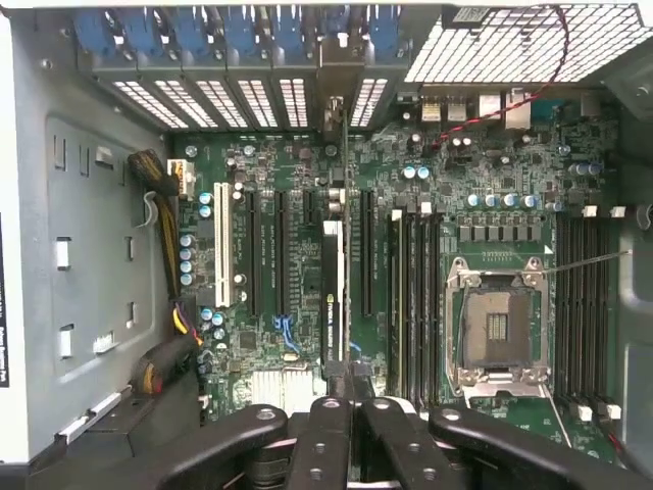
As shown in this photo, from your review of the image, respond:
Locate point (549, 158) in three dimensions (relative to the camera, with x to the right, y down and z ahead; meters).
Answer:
(0.164, -0.067, 0.291)

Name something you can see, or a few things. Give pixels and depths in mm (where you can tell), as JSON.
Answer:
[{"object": "blue slot clips", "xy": [235, 36], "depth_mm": 167}, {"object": "gpu", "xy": [335, 295]}, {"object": "socket", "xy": [496, 327], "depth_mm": 292}, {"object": "board", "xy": [409, 256], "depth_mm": 287}, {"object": "memory banks", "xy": [413, 295], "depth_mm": 289}]

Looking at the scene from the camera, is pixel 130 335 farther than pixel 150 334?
No

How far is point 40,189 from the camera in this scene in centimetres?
15.7

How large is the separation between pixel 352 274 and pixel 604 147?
8.17 inches

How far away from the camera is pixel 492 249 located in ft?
0.96

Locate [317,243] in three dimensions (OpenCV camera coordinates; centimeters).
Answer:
(-0.5, -0.5, 29.1)

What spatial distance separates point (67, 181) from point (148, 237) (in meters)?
0.09

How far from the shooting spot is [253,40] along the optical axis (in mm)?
171

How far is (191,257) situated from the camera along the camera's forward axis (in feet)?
0.94

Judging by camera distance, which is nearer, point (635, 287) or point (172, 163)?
point (172, 163)

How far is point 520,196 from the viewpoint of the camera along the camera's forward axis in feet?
0.95

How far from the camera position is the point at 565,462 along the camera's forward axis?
8.2cm

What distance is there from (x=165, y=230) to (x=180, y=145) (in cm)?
6.3

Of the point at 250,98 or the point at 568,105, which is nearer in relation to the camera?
the point at 250,98

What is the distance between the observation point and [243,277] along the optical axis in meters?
0.29

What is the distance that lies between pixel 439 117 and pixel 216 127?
0.15 m

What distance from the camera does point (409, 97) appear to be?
0.26 metres
